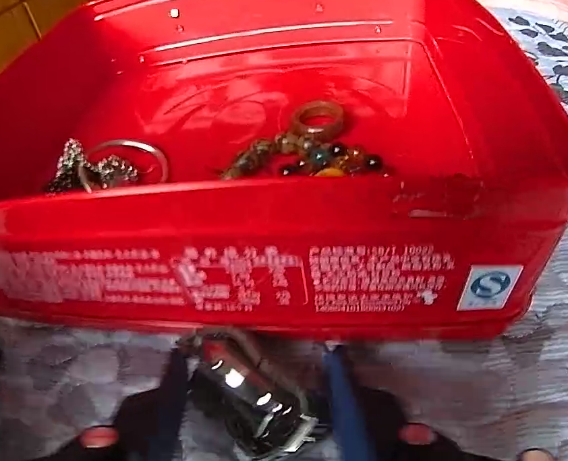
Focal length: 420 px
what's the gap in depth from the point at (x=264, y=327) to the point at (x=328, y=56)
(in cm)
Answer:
13.9 cm
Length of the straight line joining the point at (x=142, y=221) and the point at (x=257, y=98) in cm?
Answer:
16.4 cm
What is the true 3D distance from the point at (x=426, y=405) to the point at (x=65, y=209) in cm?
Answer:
11.3 cm
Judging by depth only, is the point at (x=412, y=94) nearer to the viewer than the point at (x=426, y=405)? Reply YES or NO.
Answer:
NO
